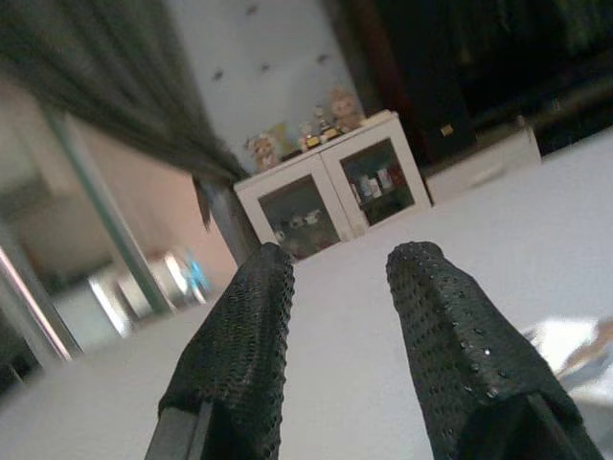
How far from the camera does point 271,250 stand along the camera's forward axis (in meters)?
0.091

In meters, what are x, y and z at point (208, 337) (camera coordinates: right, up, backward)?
(-0.017, -0.018, -0.066)

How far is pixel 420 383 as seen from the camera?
0.261 ft

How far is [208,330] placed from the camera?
6.7cm

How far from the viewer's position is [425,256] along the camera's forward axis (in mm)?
84

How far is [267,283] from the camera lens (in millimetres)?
78

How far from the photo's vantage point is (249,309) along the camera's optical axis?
0.069 metres

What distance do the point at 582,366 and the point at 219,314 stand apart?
0.243m

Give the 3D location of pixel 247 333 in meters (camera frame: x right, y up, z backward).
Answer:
(-0.010, -0.017, -0.065)

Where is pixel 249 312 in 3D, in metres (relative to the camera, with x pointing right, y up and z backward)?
(-0.010, -0.015, -0.069)

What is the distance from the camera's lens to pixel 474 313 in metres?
0.066

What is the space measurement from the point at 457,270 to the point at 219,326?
1.88 inches

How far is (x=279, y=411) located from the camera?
7.1 cm

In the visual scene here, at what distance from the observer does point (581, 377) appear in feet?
0.713
